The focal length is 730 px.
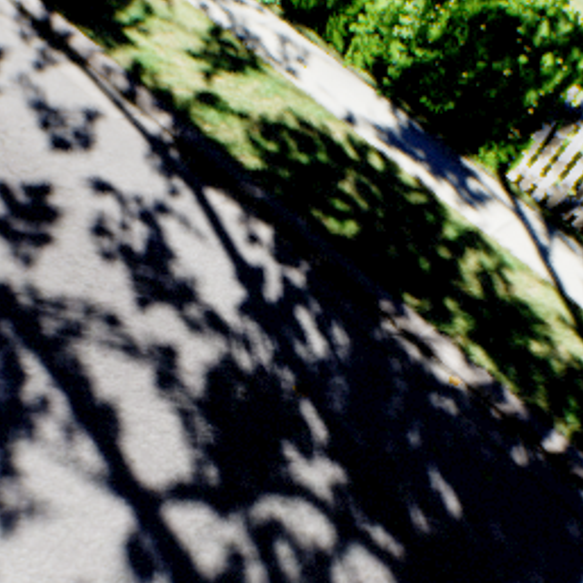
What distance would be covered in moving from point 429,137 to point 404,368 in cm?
398

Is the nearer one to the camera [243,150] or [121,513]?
[121,513]

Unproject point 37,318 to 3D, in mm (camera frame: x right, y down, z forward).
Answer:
(-1750, 200, 4940)

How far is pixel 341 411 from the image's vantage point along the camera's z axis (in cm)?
539

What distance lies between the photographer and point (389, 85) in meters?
9.28

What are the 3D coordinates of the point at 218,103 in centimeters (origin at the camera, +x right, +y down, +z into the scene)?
(-76, -189, 776)

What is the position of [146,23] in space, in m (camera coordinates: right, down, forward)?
(-1.62, -2.90, 8.41)

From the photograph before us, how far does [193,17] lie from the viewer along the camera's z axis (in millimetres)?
8984

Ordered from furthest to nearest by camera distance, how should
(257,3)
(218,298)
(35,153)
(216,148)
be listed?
1. (257,3)
2. (216,148)
3. (35,153)
4. (218,298)

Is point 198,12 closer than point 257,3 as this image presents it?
Yes

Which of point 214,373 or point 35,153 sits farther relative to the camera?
point 35,153

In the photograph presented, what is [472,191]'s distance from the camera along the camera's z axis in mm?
8494

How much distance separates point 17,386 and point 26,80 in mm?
3634

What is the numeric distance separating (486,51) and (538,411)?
446cm

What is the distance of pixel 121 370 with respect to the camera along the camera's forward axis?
192 inches

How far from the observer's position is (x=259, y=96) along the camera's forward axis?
820 centimetres

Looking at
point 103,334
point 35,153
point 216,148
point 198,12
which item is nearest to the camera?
point 103,334

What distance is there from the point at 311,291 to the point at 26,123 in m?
2.89

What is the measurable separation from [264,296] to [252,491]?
1.91 metres

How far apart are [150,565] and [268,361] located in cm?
195

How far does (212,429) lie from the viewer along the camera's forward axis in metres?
4.80

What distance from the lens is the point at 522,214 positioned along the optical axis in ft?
28.1

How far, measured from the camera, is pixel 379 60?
1046 centimetres
